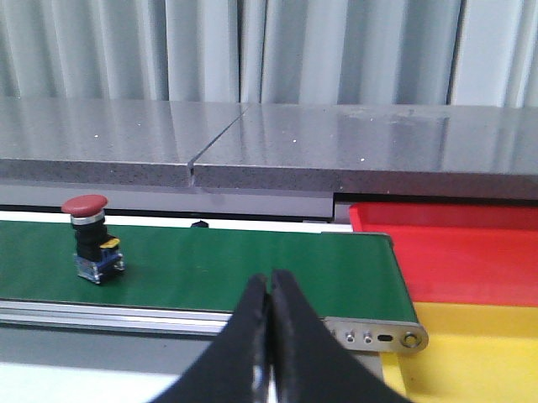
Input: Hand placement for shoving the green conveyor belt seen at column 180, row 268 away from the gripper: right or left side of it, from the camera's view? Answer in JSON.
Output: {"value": "right"}
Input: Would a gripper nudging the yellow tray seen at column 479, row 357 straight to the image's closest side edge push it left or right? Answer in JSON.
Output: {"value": "right"}
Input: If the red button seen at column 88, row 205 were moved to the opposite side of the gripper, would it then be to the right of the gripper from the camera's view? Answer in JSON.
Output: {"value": "yes"}
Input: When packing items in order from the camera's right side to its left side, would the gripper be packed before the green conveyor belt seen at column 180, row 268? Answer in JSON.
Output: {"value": "yes"}
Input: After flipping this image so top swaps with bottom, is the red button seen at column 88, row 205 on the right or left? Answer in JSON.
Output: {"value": "left"}
